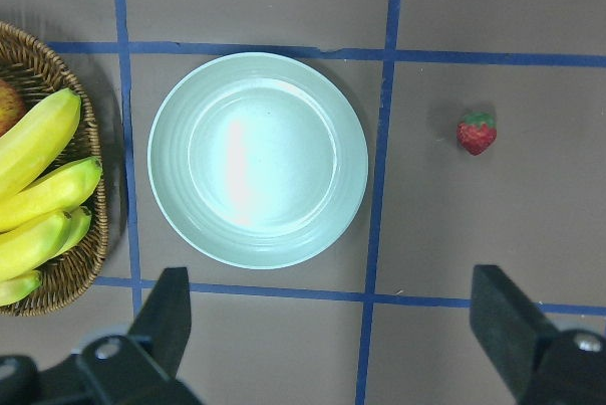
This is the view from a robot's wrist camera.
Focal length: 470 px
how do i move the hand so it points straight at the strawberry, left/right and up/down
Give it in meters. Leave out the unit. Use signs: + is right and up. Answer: (0.135, 0.017)
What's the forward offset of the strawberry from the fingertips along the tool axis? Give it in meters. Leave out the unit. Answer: 0.248
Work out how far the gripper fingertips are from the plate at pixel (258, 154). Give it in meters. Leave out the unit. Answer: 0.281
